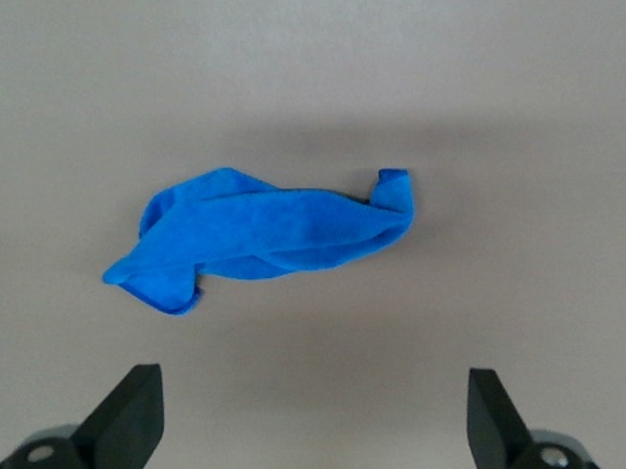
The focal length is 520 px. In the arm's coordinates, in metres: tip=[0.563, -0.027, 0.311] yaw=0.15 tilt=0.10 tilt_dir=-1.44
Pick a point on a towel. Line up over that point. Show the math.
Towel: at (223, 222)
Spot straight below the gripper: (339, 180)
Offset right in the picture ≈ -0.101 m
Offset up in the picture ≈ -0.030 m
Picture right, in the arm's axes = (cos(yaw), sin(yaw)) = (cos(0.15), sin(0.15)) = (0.989, 0.149)
Picture up, in the arm's axes = (-sin(yaw), cos(yaw)) = (-0.149, 0.989)
Move = offset right × picture right + offset up × picture up = -0.101 × (0.989, 0.149) + (-0.030) × (-0.149, 0.989) = (-0.095, -0.045) m
Target = tip + move = (0.563, -0.027) + (-0.095, -0.045) = (0.468, -0.072) m
Distance to move = √((-0.095)² + (-0.045)²) = 0.105 m
Lined up before moving (within 0.02 m)? 0.105 ≥ 0.02, so no
